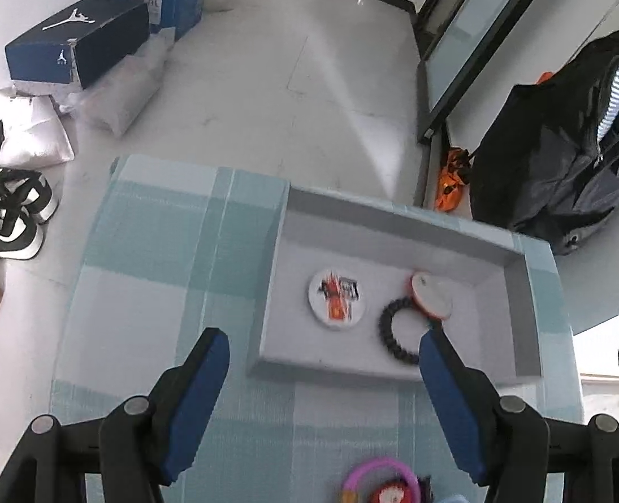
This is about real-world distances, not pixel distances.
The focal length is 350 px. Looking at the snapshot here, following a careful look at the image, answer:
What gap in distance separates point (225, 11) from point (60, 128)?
0.931m

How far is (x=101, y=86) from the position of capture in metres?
0.651

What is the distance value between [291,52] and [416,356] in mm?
1230

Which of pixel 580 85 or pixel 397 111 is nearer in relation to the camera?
pixel 580 85

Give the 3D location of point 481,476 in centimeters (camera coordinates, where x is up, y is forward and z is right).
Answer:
(-4.8, 5.6, 3.6)

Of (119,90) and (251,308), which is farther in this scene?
(119,90)

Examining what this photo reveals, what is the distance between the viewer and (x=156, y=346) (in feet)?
0.613

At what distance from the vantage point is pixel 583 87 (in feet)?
0.881

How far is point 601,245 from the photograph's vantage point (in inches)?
15.99

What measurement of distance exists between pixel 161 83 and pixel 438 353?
1056mm

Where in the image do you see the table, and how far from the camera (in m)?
(142,295), 0.197 m

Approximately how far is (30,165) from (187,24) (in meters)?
0.770

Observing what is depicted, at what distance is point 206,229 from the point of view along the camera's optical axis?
23.1 cm

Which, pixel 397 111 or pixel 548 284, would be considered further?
pixel 397 111

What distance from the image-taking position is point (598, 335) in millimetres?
423

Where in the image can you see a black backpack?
[600,142]

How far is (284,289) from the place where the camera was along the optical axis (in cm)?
22.4

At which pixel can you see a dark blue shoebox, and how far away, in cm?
(77, 42), 51.9 cm

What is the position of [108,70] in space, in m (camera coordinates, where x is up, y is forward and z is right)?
(0.444, 0.673, -0.501)

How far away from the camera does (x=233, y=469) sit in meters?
0.167
